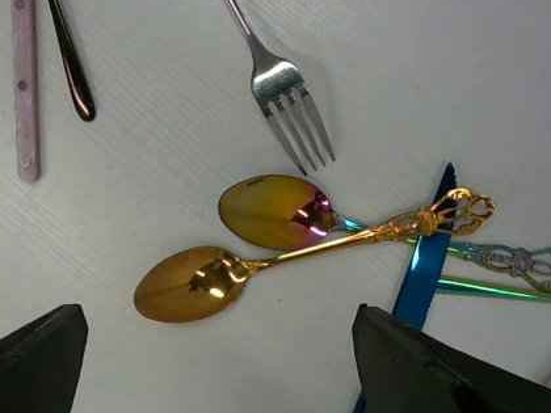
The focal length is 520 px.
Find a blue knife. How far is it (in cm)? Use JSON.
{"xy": [419, 286], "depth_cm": 29.4}
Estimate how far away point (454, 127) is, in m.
0.28
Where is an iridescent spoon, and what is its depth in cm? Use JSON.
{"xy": [273, 210], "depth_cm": 27.8}
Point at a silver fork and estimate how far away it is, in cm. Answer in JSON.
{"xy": [286, 96], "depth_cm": 28.2}
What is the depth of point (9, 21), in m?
0.31
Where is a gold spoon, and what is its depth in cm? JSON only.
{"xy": [194, 283], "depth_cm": 29.7}
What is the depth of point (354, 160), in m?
0.29
